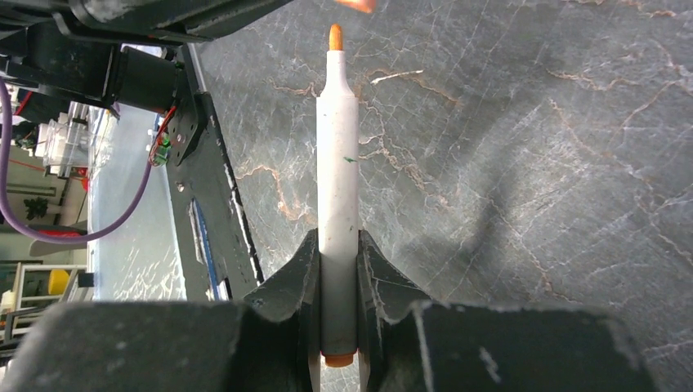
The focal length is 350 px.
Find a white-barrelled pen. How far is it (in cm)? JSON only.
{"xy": [337, 102], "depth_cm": 10.4}
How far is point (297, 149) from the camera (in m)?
0.239
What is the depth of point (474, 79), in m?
0.151
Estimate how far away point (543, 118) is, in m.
0.129
